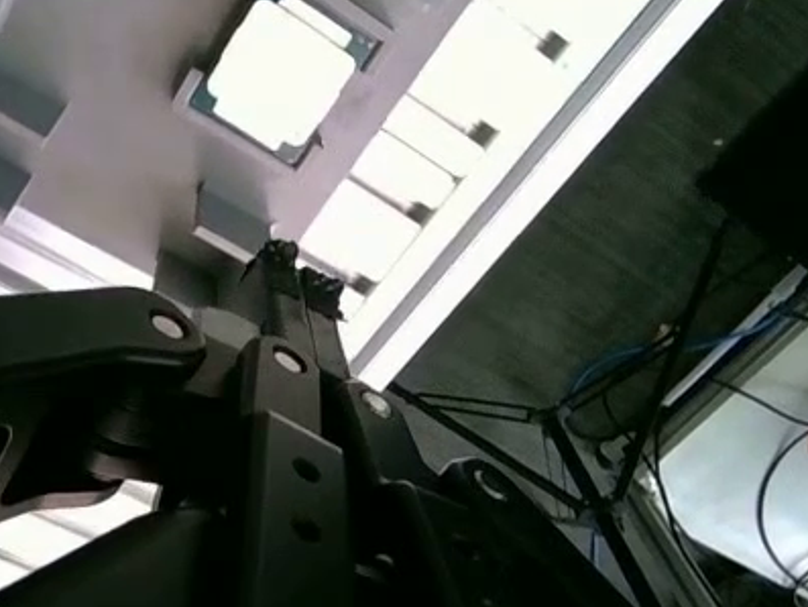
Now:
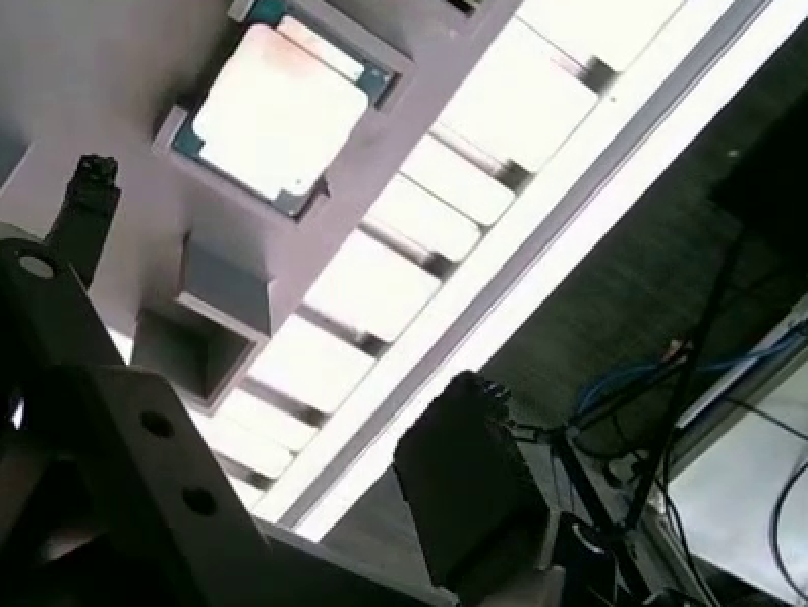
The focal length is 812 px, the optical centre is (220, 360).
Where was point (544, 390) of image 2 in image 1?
[538, 372]
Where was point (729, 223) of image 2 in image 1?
[714, 209]
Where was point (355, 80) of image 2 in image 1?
[343, 47]
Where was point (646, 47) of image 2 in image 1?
[592, 23]
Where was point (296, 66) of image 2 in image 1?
[294, 34]
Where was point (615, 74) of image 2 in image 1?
[567, 44]
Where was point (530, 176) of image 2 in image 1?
[496, 133]
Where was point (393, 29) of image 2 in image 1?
[377, 3]
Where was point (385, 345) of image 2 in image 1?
[373, 284]
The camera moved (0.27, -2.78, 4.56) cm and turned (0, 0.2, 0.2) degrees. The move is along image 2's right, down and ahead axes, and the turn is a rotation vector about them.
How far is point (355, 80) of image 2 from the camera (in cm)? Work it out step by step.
In image 1: (343, 47)
Lens distortion: small
Without the rotation = (343, 47) rotated by (0, -0.2, -0.2) degrees = (339, 47)
Disparity in y = 47 - 80 = -33 px
Pixels from centre = 47 - 360 = -313 px
Depth = (focal length * move down - pixels from centre * move ahead) / disparity = (812 * (-2.78) - (-313) * 4.56) / (-33) = (-2257.36 - (-1427.28)) / (-33) = -830.08 / (-33) = 25.2 cm
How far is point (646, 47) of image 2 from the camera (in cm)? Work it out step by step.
In image 1: (592, 23)
Lens distortion: small
Without the rotation = (592, 23) rotated by (0, -0.2, -0.2) degrees = (587, 22)
Disparity in x = 587 - 646 = -59 px
Pixels from centre = 587 - 220 = 367 px
Depth = (focal length * move right - pixels from centre * move ahead) / disparity = (812 * 0.27 - 367 * 4.56) / (-59) = (219.24 - 1673.52) / (-59) = -1454.28 / (-59) = 24.6 cm
